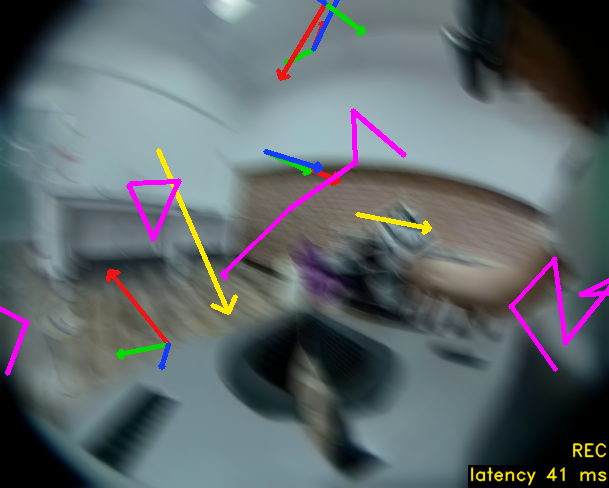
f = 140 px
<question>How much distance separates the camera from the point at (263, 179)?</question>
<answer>1.94 m.</answer>
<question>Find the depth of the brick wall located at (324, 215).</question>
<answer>1.53 m.</answer>
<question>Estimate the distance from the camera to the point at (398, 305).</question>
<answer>0.18 m.</answer>
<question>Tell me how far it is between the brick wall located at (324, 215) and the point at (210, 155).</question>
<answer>1.87 m.</answer>
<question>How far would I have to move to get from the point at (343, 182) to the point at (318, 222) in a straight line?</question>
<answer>0.52 m.</answer>
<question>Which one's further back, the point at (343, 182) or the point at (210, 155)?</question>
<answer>The point at (210, 155).</answer>
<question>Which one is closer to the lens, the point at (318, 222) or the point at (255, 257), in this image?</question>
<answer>The point at (318, 222).</answer>
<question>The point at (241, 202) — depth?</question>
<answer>2.15 m.</answer>
